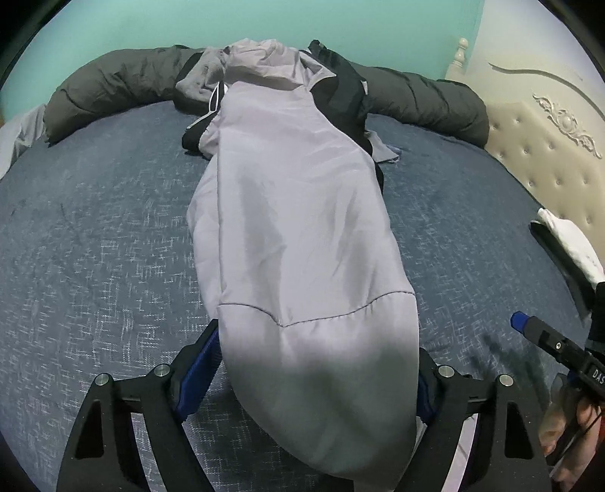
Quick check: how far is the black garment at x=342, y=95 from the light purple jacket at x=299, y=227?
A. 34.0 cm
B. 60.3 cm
A.

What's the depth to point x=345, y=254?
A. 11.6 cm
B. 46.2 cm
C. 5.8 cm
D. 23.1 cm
A.

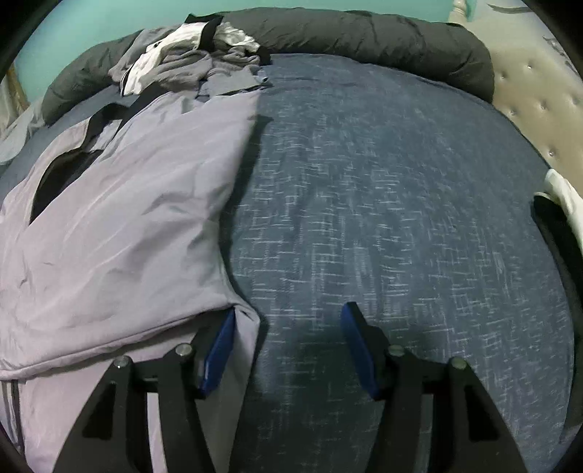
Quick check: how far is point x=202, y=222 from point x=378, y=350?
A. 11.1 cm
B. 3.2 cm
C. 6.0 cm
A.

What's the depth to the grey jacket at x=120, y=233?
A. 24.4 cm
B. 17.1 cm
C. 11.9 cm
C.

